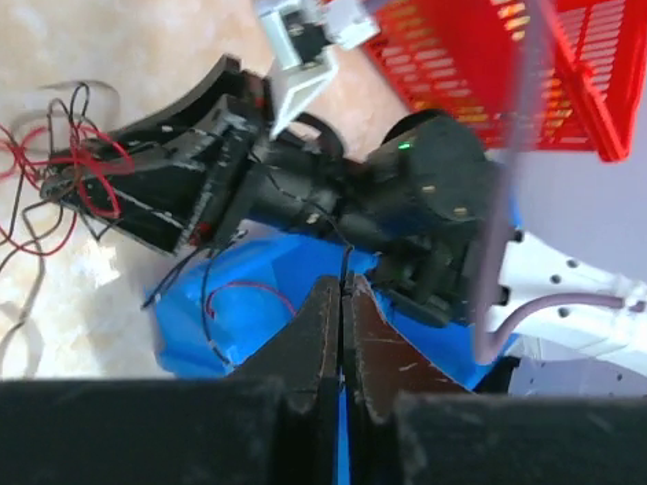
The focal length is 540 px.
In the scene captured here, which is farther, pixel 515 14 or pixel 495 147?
pixel 495 147

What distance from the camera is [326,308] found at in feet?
0.379

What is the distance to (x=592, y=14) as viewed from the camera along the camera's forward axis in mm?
712

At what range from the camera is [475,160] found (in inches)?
11.02

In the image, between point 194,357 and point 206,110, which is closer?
point 206,110

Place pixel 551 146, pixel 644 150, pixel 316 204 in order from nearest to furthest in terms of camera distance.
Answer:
1. pixel 316 204
2. pixel 551 146
3. pixel 644 150

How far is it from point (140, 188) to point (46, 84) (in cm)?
16.0

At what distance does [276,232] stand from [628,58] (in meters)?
0.486

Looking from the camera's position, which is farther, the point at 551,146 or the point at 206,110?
the point at 551,146

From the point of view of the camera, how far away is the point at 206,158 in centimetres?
28.1

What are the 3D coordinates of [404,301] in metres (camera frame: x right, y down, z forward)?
(0.053, 0.038, 0.349)

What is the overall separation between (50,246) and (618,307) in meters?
0.394

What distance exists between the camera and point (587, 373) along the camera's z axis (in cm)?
55.9

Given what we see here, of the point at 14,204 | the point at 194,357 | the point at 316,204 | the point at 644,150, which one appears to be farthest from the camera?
the point at 644,150

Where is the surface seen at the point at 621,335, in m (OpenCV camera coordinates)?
(0.190, 0.060, 0.338)

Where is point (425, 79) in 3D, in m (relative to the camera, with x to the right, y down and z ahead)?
(0.119, -0.191, 0.617)

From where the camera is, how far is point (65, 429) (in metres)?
0.034

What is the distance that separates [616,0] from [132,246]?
0.695m

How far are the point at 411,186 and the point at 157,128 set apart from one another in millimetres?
148

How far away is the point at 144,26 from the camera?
440mm

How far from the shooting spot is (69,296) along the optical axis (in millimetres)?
403

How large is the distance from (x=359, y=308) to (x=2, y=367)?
1.150ft

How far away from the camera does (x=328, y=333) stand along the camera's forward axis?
0.102 m
